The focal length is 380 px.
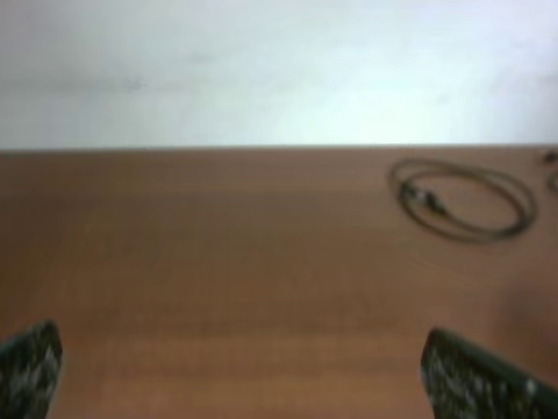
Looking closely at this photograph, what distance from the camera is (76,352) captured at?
0.376 metres

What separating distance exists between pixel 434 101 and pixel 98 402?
71.0cm

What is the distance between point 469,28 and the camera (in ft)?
2.138

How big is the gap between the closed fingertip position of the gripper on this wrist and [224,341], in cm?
32.8

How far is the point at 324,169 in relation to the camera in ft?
2.272

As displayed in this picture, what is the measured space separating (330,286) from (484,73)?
50.9 centimetres

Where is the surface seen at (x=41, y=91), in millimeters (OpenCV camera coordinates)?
(-419, -208, 630)

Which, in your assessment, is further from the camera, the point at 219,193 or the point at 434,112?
the point at 434,112

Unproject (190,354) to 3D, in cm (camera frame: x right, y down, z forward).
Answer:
(-9.3, 15.1, 38.6)

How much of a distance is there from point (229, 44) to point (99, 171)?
1.027 ft

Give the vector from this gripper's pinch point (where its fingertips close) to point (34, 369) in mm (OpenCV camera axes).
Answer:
(-45, 1, -17)

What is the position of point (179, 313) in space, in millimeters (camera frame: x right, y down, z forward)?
(-114, 119, 424)

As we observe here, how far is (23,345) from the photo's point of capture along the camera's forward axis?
74mm

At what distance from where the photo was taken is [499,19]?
64.8 centimetres

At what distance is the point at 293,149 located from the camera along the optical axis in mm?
744

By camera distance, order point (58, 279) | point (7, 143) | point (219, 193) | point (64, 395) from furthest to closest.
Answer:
1. point (7, 143)
2. point (219, 193)
3. point (58, 279)
4. point (64, 395)

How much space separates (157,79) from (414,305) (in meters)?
0.535

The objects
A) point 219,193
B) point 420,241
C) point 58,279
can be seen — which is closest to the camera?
point 58,279

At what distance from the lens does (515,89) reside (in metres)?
0.729

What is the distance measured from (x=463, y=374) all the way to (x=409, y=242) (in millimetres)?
490

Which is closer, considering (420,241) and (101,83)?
(420,241)

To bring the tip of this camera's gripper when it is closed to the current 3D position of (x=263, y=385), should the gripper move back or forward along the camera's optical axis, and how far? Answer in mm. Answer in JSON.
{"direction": "forward", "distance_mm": 272}

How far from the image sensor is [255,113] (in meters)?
0.701

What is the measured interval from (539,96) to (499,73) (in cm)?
10.5

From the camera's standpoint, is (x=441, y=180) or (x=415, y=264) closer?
(x=415, y=264)

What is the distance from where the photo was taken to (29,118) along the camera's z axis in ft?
2.152

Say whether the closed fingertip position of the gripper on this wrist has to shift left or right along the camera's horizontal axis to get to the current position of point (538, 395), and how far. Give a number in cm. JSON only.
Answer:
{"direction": "right", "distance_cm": 5.2}
